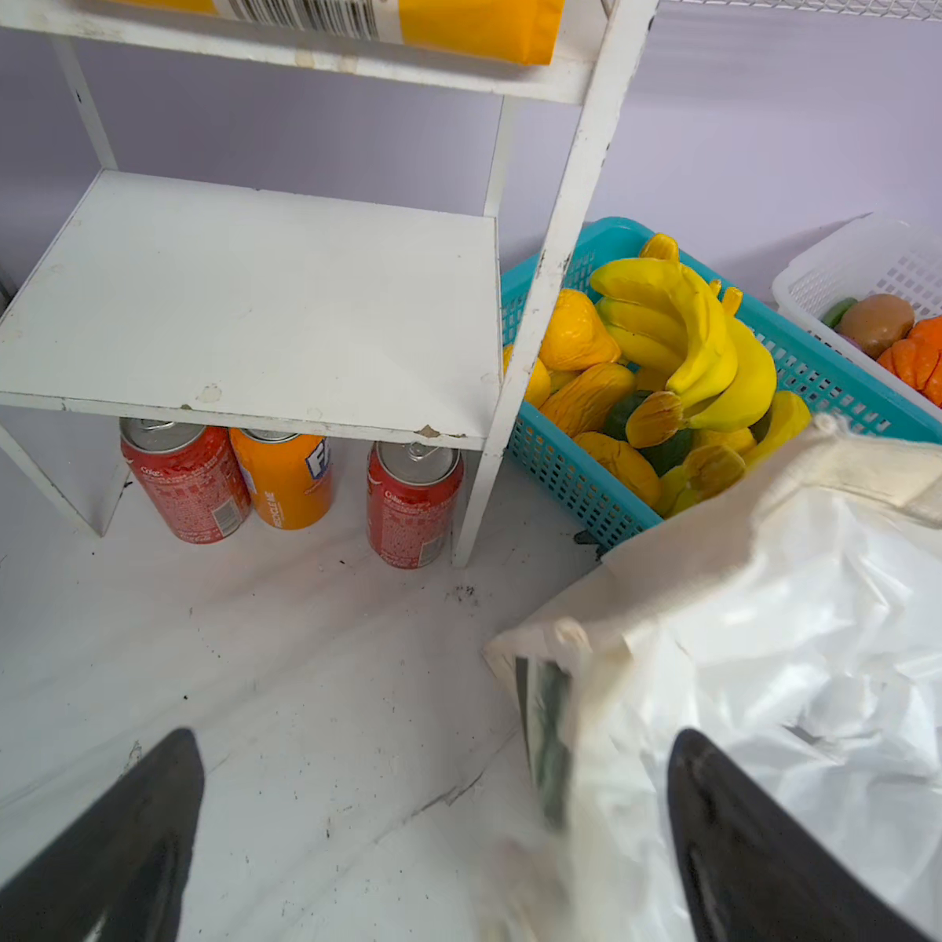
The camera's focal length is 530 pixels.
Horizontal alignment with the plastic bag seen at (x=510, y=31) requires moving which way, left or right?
right
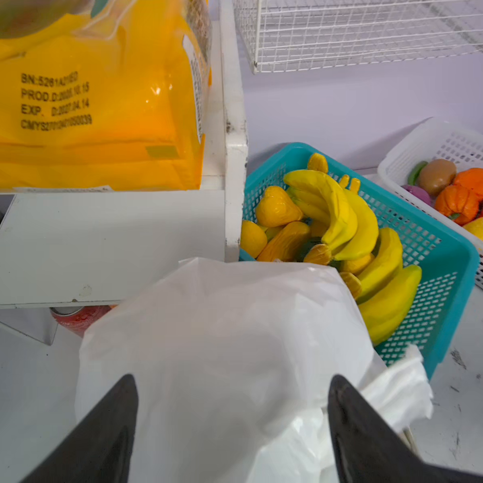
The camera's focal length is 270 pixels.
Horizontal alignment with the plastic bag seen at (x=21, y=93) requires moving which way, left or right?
left
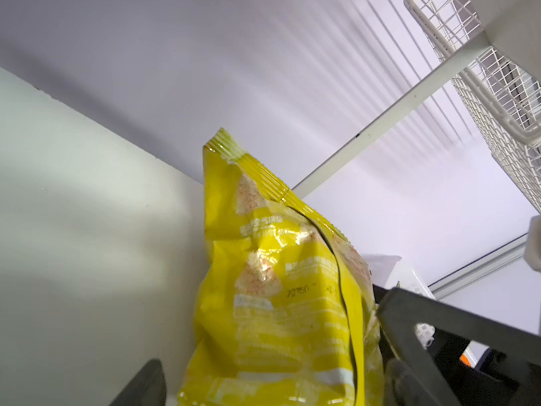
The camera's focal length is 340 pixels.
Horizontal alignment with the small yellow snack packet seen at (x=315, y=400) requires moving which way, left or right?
right
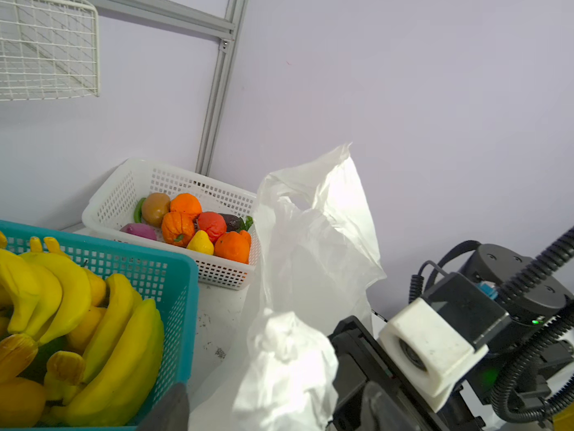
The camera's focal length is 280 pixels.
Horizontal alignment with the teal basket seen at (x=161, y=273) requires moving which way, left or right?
left
